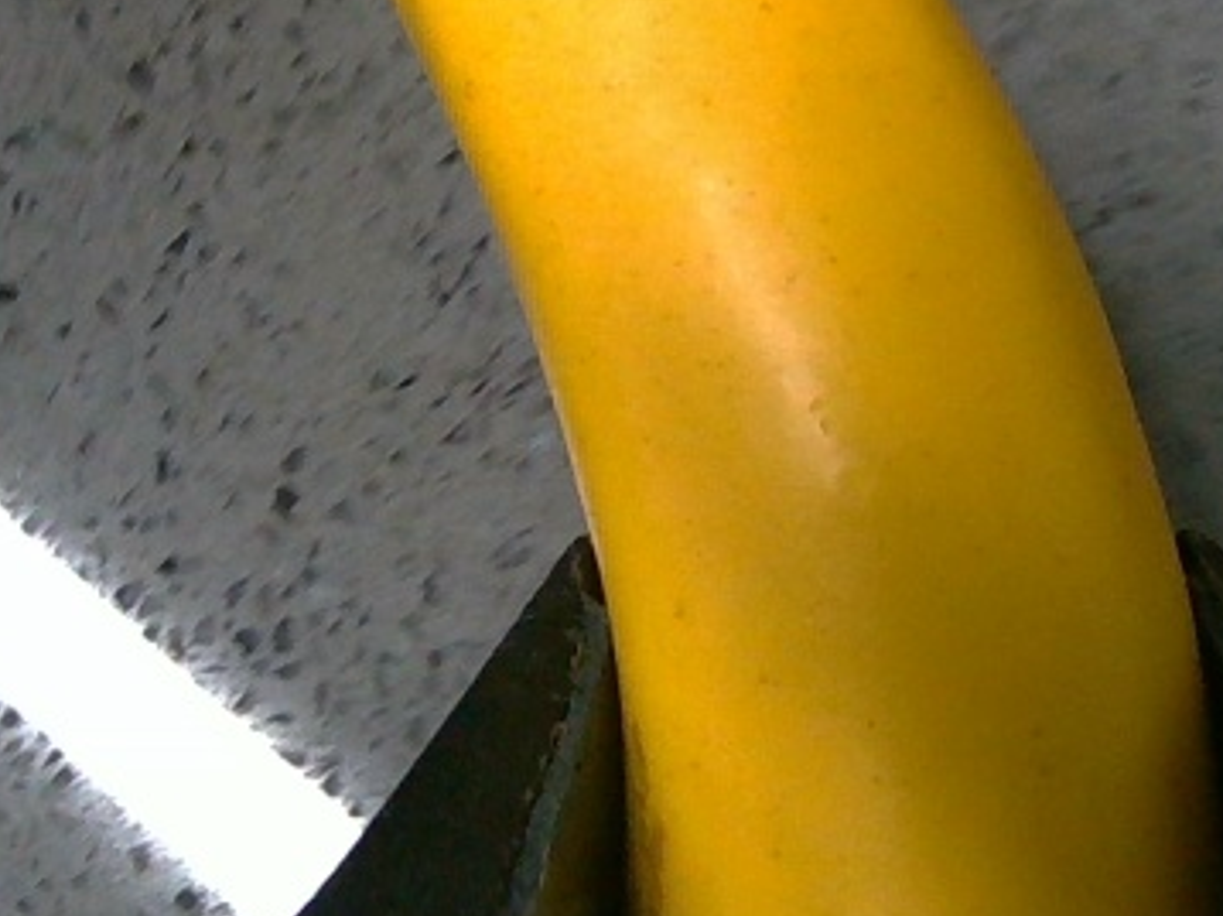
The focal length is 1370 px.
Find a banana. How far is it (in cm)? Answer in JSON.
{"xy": [763, 316], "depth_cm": 7.5}
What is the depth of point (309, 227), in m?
0.131
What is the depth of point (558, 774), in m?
0.072
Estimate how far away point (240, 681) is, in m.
0.119
